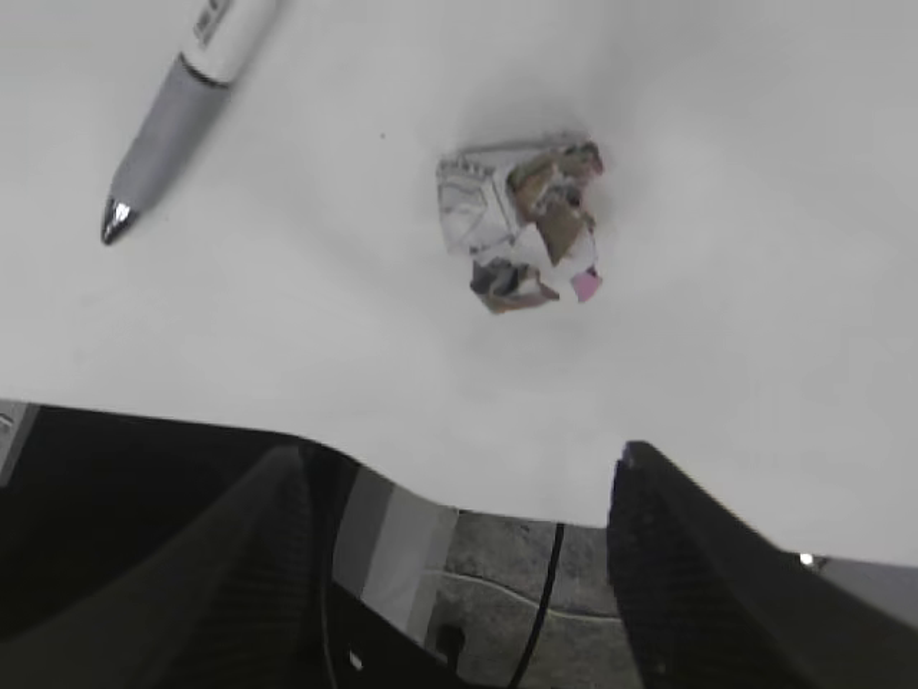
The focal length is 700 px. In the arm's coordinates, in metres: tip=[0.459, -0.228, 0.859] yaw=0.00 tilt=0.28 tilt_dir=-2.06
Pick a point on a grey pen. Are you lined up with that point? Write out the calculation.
Grey pen: at (231, 27)
Where the gripper would land: (480, 289)
Error right in the image ≈ -0.052 m
Error up in the image ≈ 0.052 m
Image right, in the arm's axes = (cos(yaw), sin(yaw)) = (cos(0.00), sin(0.00)) = (1.000, 0.000)
Image up, in the arm's axes = (-sin(yaw), cos(yaw)) = (0.000, 1.000)
Move = error right * image right + error up * image up = -0.052 * (1.000, 0.000) + 0.052 * (0.000, 1.000) = (-0.052, 0.052) m
Goal = tip + move = (0.459, -0.228) + (-0.052, 0.052) = (0.407, -0.176) m
Distance to move = sqrt((-0.052)^2 + 0.052^2) = 0.074 m
Lined up (within 0.02 m)? 0.074 >= 0.02, so no
